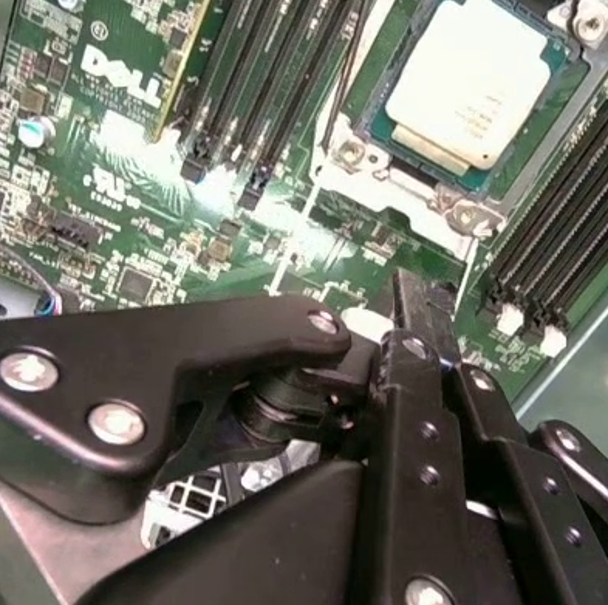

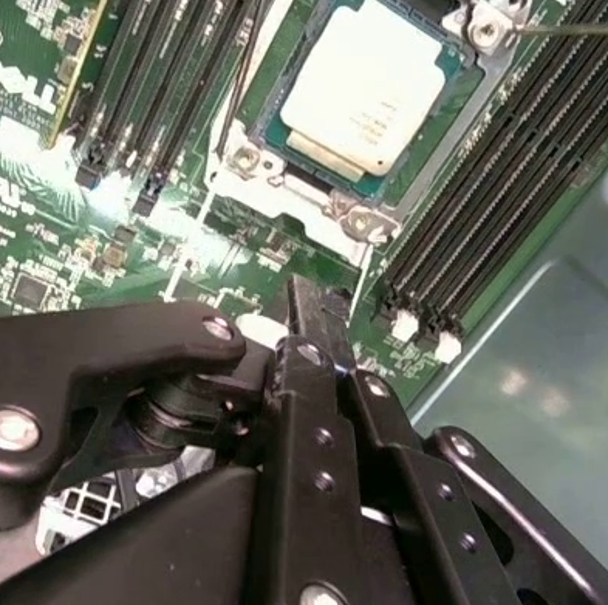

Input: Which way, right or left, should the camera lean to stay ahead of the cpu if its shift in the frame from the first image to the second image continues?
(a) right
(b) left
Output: b
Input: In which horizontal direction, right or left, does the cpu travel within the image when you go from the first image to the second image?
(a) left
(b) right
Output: a
